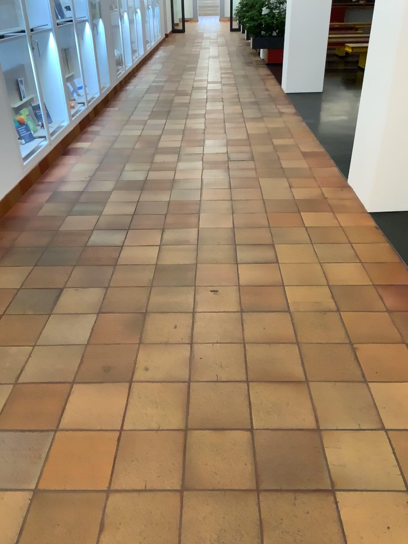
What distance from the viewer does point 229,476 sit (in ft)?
5.12

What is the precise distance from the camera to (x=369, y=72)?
3.05m

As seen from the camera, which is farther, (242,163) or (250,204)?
(242,163)

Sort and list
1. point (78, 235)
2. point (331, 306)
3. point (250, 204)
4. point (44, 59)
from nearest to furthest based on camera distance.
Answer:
1. point (331, 306)
2. point (78, 235)
3. point (250, 204)
4. point (44, 59)

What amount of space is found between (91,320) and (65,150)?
9.92 ft

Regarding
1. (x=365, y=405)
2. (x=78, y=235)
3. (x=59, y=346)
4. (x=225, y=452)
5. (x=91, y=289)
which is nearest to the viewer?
(x=225, y=452)

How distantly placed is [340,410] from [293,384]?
216 millimetres

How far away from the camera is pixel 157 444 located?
1684mm

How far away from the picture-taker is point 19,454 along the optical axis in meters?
1.66

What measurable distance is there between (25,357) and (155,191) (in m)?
2.04

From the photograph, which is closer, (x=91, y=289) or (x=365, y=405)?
(x=365, y=405)

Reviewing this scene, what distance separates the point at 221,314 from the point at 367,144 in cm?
173

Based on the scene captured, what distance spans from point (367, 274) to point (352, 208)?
95 centimetres

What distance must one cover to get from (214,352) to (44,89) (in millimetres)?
3350

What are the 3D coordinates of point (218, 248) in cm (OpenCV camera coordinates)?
(10, -11, 294)

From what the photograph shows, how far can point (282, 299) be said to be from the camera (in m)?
2.44

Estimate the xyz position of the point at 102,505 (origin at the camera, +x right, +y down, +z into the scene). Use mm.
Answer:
(-332, 786, 1483)

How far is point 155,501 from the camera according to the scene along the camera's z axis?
1.49 metres

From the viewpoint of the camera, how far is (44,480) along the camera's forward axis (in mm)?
1569

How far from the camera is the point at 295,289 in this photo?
2.53 m

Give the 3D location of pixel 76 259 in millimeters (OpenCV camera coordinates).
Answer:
(-808, -44, 2885)

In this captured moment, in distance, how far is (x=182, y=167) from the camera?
4270mm

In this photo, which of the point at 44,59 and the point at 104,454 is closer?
the point at 104,454
